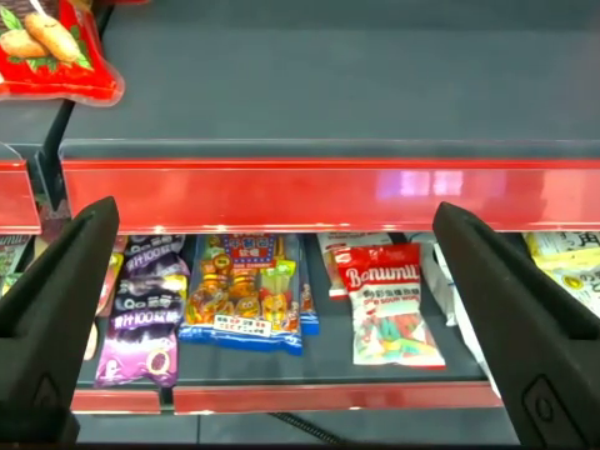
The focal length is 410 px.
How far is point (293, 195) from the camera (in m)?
0.21
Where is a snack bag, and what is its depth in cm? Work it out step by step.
Position in the image: (380, 273)
Edge pixels: (378, 246), (399, 363)
Size in the image = sqrt((399 - 378)^2 + (363 - 246)^2) = 119 px
True size: about 16.7 cm
Distance = focal length * true size / size in the image = 410 * 16.7 / 119 = 57.5 cm
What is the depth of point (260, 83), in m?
0.23
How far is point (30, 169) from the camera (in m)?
0.20
